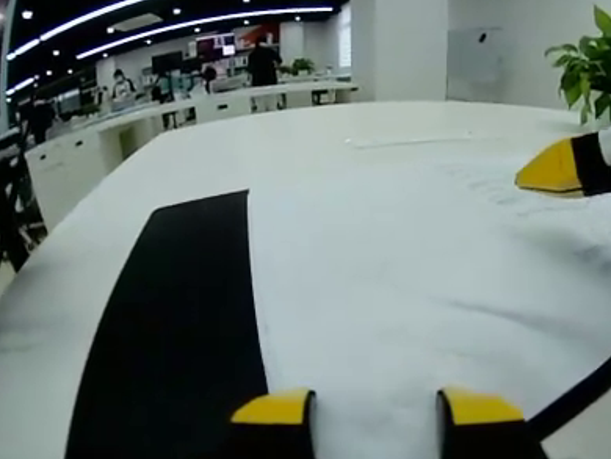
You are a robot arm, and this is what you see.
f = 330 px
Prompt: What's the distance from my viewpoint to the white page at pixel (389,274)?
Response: around 0.18 meters

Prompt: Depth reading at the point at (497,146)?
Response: around 0.45 meters

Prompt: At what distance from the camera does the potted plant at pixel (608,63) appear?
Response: around 0.48 meters

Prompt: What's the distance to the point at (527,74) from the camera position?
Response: around 2.24 meters

